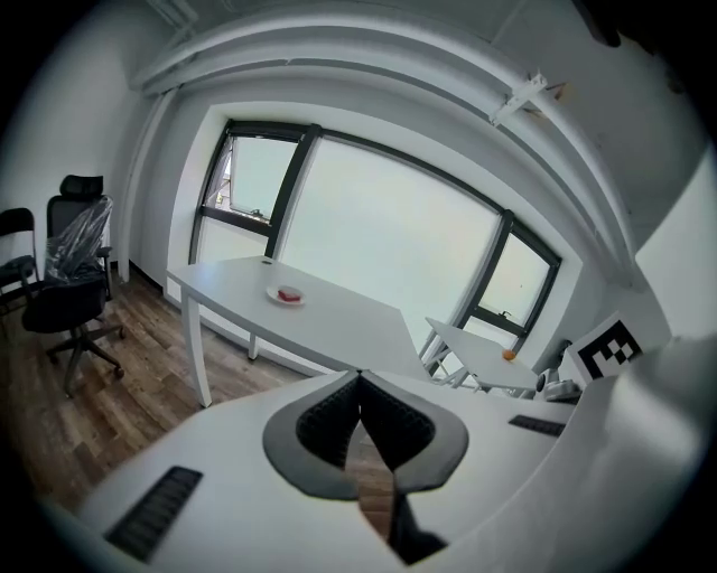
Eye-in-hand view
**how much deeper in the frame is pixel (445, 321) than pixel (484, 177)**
513 mm.

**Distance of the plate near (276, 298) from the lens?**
515 mm.

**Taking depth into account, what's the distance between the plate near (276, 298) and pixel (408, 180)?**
1167 mm.

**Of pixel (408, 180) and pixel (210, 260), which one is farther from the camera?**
Pixel (210, 260).

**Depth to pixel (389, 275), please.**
1254 mm.

